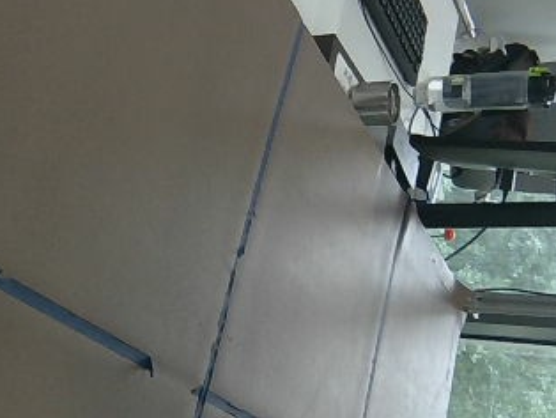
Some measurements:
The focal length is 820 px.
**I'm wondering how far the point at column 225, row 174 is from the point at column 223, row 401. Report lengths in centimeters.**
20.3 cm.

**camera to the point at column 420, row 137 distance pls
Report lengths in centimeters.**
110.9 cm.

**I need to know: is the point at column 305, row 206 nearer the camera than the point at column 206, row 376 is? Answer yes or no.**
No.

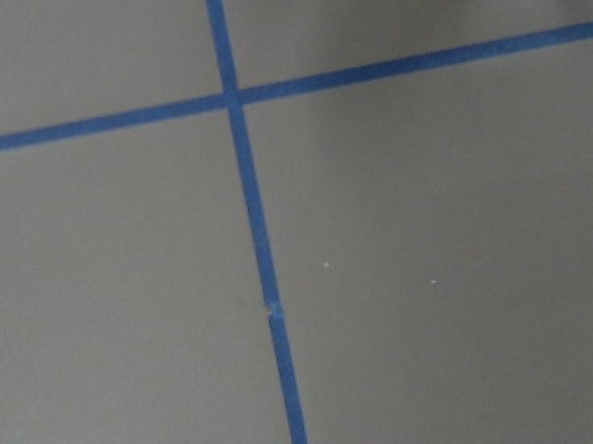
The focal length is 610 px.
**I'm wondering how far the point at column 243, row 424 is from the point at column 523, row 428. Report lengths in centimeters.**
17.4 cm.

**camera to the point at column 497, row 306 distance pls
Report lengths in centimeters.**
38.5 cm.

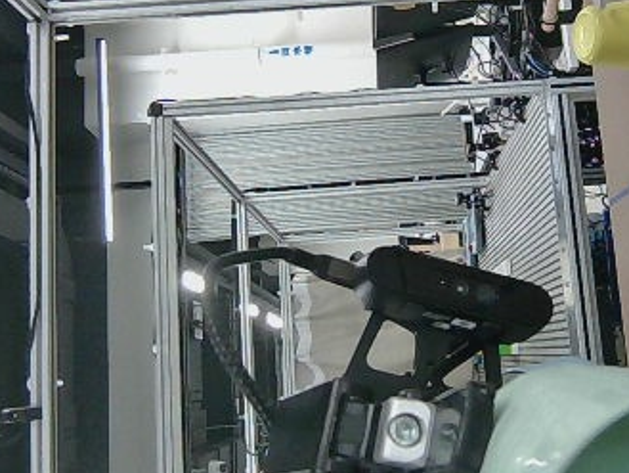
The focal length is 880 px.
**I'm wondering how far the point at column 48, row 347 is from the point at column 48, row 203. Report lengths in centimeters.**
22.2 cm.

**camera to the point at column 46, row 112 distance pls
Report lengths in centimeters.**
146.4 cm.

